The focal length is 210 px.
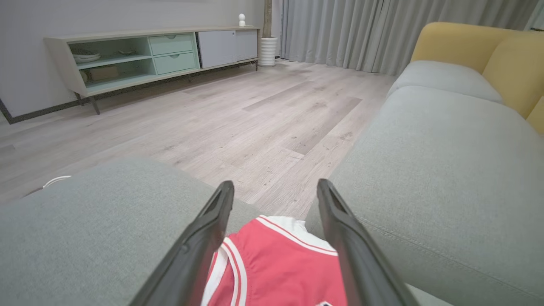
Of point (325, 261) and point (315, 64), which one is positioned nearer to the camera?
point (325, 261)

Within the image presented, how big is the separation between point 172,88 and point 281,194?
1782 millimetres

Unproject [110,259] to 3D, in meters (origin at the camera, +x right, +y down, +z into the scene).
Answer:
(-0.197, 0.107, 0.249)

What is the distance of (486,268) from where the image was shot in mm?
305

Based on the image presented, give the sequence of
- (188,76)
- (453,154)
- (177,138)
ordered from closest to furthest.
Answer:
(453,154) → (177,138) → (188,76)

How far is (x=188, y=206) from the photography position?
1.098 ft

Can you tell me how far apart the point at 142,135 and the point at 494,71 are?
2426mm

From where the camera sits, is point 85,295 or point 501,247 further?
point 501,247

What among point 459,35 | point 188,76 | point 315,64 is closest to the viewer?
point 459,35

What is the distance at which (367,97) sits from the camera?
1.971m

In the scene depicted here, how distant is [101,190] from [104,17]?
195.5 cm

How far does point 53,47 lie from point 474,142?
2.271 m

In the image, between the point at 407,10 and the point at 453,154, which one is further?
the point at 407,10

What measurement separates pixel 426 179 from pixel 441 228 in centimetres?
11.3

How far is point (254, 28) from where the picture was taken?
235.7 centimetres

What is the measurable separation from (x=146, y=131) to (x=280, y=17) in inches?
115.15

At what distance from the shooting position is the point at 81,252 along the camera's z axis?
0.838ft

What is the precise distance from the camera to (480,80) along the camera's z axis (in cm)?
127.6

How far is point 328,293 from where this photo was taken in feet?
0.744

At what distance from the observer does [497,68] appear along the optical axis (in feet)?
4.480

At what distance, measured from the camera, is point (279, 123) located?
1.450 m

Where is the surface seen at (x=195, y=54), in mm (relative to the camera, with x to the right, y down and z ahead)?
(-712, -1081, 1924)

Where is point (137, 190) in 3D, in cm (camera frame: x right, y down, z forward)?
(-23.3, 3.4, 36.0)
